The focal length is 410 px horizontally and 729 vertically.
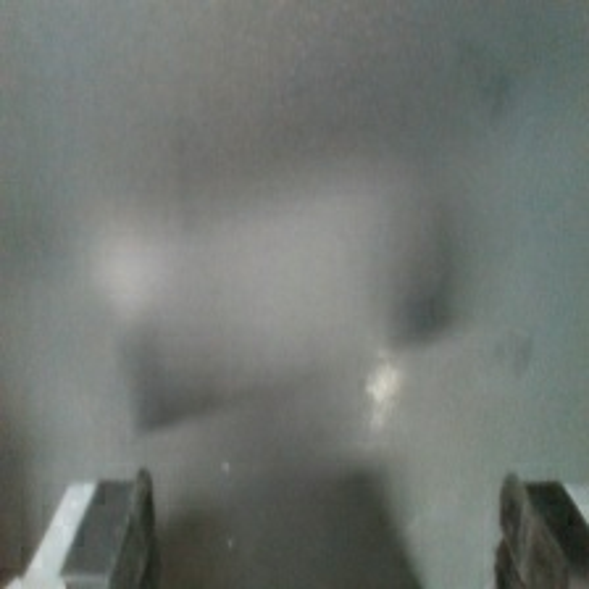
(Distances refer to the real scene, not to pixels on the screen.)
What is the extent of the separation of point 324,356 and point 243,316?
0.020 m

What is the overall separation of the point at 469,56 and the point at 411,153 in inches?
0.64

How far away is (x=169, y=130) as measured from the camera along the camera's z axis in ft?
0.268

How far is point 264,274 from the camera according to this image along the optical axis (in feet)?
0.298

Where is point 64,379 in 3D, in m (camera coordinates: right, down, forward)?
(-0.050, 0.011, 0.088)

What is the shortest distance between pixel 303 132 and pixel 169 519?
0.060 metres

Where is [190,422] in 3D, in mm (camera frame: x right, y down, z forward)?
(-25, 17, 95)

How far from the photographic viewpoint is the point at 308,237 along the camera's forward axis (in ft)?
0.298

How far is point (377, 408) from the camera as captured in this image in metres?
0.103

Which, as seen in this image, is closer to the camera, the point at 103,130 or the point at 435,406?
the point at 103,130

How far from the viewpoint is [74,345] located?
87 mm

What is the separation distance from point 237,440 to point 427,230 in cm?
5.2

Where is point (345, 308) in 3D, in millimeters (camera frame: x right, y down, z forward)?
(11, 2, 96)

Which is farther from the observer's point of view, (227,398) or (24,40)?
(227,398)

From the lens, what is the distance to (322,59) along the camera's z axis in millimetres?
84

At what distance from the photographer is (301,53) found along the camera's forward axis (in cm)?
8.3

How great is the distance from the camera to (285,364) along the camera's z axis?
0.096 m

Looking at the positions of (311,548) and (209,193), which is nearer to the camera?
(209,193)

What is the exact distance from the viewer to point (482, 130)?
0.303ft

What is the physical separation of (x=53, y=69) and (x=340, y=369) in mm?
68

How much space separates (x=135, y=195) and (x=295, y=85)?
0.113 feet
